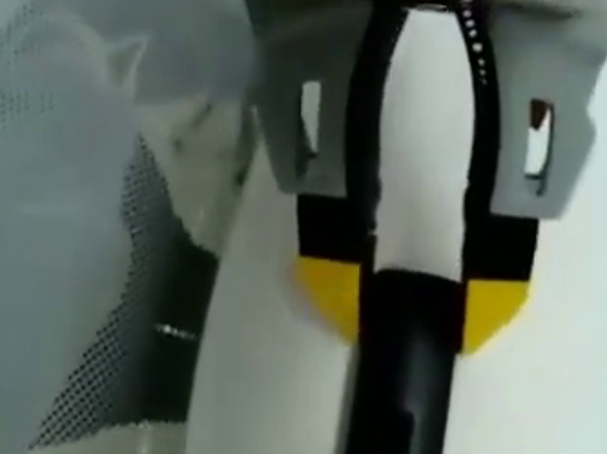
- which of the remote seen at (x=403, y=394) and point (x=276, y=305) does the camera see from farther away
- Probably point (x=276, y=305).
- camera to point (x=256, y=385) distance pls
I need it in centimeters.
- Its depth is about 16.2cm.
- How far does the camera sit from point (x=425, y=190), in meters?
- Around 0.186m.
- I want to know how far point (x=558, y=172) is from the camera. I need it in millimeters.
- It's about 87mm away.
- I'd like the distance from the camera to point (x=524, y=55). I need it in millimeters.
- Its depth is about 75mm.
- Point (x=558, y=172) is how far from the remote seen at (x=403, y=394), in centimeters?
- About 9.8cm.
